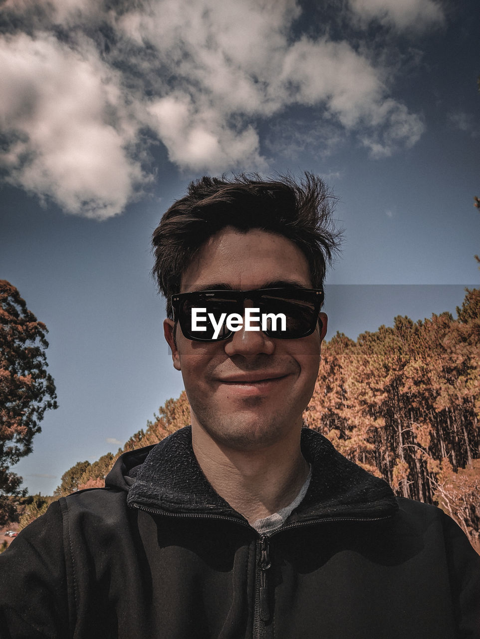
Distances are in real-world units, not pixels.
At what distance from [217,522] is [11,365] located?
77.3ft

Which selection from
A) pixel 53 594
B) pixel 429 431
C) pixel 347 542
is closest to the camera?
pixel 53 594

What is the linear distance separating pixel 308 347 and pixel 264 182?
3.36 feet

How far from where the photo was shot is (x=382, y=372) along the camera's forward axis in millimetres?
22500

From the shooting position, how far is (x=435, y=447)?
24.9 meters

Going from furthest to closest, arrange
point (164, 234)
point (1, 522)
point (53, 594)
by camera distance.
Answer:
point (1, 522), point (164, 234), point (53, 594)

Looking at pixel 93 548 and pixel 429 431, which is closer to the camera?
pixel 93 548

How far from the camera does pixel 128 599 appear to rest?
145 cm

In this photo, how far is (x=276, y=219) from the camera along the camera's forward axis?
201 cm

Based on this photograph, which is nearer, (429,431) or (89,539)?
(89,539)

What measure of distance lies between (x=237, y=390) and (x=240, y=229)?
0.84 meters

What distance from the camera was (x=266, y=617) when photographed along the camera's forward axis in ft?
4.80

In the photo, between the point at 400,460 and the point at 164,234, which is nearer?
the point at 164,234

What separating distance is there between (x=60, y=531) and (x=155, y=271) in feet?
4.63

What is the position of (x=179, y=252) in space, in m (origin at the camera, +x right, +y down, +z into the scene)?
(-0.33, -0.36, 2.04)

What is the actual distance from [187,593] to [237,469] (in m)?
0.50

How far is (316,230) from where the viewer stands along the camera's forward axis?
7.04ft

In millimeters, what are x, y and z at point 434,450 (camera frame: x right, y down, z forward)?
(12905, 8664, 24984)

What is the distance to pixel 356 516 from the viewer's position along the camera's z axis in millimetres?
1684

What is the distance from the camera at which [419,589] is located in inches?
62.6

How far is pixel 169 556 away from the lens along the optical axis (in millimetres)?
1535

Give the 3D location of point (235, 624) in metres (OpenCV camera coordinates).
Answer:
(-0.02, 1.16, 1.43)

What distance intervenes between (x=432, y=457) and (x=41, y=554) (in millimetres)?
27870
